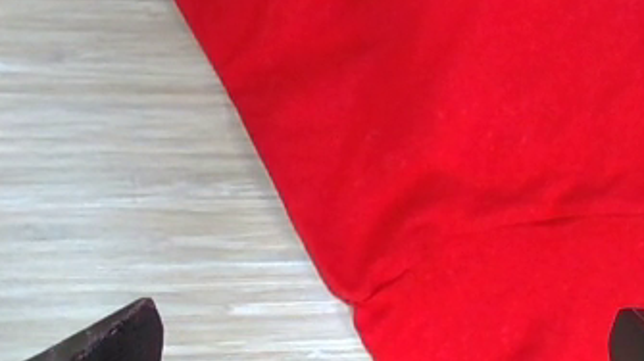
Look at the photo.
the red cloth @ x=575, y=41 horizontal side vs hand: right
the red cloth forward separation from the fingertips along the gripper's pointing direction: 171 millimeters
